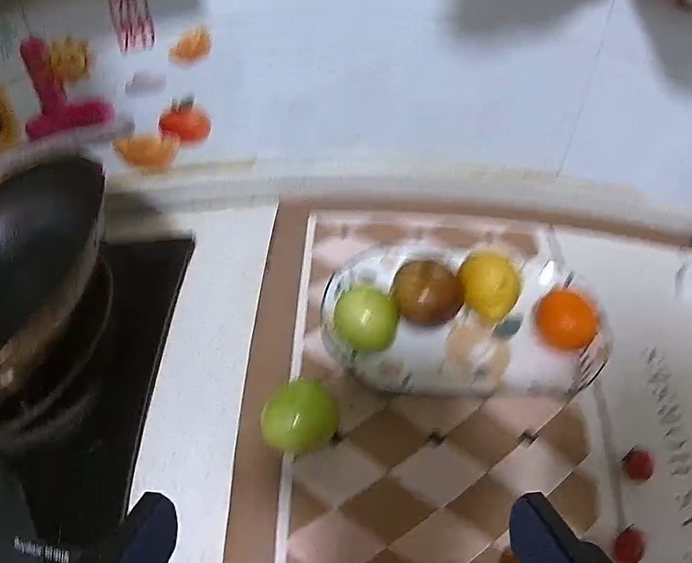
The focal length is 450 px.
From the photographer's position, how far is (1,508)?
11.26 inches

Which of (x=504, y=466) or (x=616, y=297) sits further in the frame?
(x=616, y=297)

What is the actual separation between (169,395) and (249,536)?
152 mm

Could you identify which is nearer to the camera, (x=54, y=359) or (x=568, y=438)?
(x=54, y=359)

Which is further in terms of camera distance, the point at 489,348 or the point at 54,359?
the point at 489,348

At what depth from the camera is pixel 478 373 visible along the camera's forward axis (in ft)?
1.230

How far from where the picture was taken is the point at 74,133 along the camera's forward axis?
45.8 cm

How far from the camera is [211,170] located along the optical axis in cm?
52.2

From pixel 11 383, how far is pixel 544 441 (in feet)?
1.428

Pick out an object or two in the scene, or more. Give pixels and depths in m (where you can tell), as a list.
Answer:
- table (223,285): 0.458 m
- glass bowl (591,372)
- green apple (300,415): 0.310 m
- checked mat (410,494): 0.314 m

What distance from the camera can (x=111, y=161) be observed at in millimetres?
500

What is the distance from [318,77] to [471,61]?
0.157m

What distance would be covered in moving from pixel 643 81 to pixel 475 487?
472 mm

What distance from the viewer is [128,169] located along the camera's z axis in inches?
20.16

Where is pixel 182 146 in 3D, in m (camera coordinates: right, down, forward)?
(-0.194, -0.170, 0.496)

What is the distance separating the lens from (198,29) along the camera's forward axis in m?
0.381

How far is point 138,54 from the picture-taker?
394 mm

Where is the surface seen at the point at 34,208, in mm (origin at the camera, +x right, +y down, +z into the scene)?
(-339, -99, 400)
